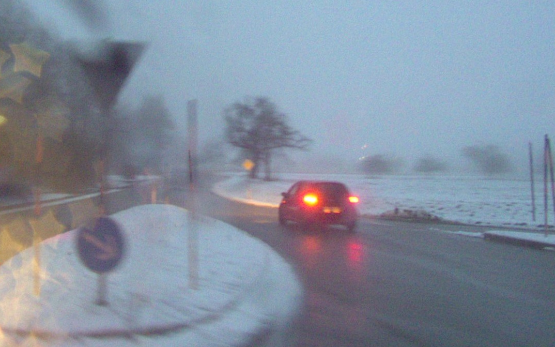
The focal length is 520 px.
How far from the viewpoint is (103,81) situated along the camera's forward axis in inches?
2181

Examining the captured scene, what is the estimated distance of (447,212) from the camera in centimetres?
2468

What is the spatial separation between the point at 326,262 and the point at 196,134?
187 inches

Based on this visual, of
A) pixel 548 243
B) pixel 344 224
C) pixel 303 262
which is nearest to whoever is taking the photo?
pixel 303 262

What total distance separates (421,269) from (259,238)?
5.70 metres

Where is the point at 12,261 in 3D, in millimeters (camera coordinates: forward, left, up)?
(9755, 5372, -1755)

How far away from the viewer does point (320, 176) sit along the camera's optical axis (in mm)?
14404

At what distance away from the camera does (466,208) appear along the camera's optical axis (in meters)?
24.4

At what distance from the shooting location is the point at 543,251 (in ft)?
40.4

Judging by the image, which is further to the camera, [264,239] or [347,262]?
[264,239]

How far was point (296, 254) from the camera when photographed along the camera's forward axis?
36.1 feet

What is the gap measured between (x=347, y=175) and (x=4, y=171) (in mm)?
31280

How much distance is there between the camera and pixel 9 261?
9722 mm

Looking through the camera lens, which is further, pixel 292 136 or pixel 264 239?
pixel 292 136

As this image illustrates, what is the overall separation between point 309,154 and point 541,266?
49382 millimetres

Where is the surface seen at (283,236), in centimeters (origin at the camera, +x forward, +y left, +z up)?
(1502, -14, -174)

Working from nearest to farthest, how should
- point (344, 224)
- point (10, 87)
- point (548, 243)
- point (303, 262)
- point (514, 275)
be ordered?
point (514, 275) < point (303, 262) < point (548, 243) < point (344, 224) < point (10, 87)

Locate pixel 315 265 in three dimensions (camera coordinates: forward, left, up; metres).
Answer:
(9.81, -0.68, -1.64)

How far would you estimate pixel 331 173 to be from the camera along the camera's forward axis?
1461 centimetres

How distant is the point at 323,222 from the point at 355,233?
0.98 m

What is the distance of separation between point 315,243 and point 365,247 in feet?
3.83

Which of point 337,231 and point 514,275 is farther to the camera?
point 337,231

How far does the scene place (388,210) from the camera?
87.7 feet
